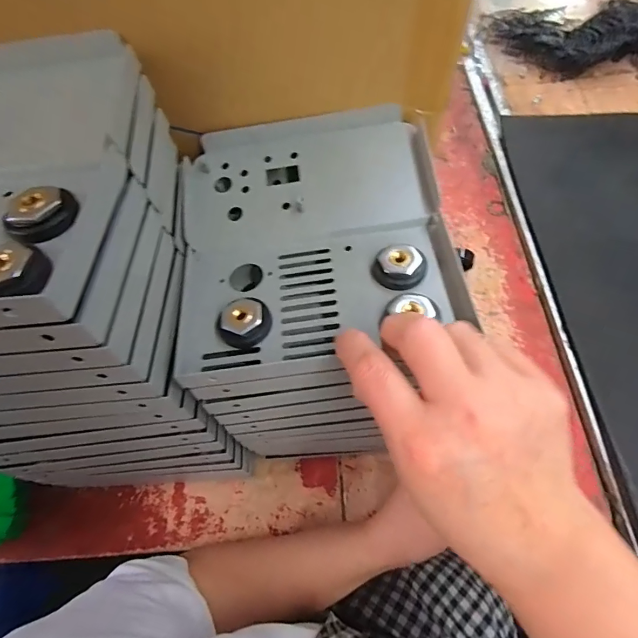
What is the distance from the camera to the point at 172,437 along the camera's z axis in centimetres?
27.3

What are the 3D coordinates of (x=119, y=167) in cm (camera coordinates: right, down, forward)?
(-9.4, -7.1, 20.1)

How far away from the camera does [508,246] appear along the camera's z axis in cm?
49.0

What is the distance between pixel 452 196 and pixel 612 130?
0.754 feet

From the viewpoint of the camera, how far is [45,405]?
223mm

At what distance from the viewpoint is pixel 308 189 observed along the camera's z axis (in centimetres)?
27.8

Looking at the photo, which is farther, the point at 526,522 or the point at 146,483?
the point at 146,483

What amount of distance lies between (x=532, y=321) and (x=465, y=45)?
1.485 feet

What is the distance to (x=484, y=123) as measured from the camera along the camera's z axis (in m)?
0.568

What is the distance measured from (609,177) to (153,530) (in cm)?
62.9

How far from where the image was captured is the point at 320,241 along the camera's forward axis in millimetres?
269

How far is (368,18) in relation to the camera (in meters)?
0.240

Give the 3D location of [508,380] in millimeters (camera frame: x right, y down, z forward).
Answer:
(76, 25, 171)

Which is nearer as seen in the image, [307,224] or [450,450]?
[450,450]

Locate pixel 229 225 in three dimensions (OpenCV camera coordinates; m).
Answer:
(-0.058, -0.060, 0.275)

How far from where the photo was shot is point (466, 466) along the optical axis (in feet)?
0.536

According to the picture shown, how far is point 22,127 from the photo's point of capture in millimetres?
246

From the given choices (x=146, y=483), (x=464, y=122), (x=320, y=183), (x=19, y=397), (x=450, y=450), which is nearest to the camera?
(x=450, y=450)

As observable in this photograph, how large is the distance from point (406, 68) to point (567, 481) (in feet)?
0.783

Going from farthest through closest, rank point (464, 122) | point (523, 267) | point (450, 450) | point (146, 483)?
point (464, 122) > point (523, 267) > point (146, 483) > point (450, 450)

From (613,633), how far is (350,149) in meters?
0.277

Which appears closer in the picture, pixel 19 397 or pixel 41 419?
pixel 19 397

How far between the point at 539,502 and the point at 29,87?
1.103 feet
